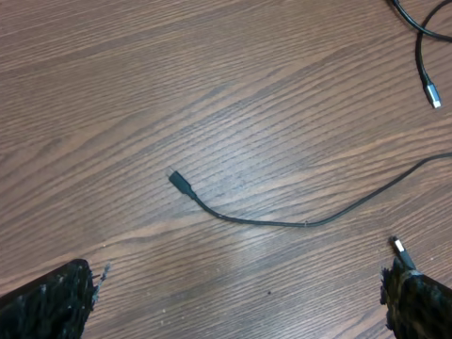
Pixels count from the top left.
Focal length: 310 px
How far forward along the gripper's axis does the metal-tipped plug @ (432, 93) sit relative to the gripper's fingertips? [millimetres] Number only. Answer: 295
Which way must you shift to be aligned with the metal-tipped plug @ (432, 93): left or right? Answer: right
